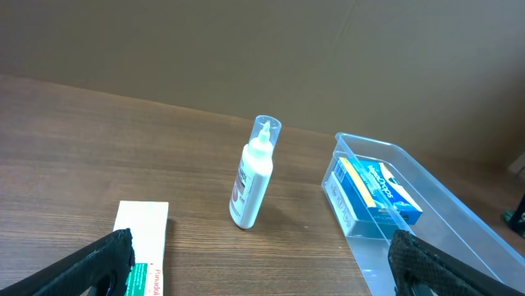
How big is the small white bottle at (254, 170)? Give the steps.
Physical span ≈ 14.0 cm
Endpoints: (240, 227), (269, 116)
Span in the image = √((269 - 240)² + (227 - 116)²) = 115 px
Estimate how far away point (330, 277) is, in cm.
30.5
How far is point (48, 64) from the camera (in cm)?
50.0
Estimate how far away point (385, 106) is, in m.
0.659
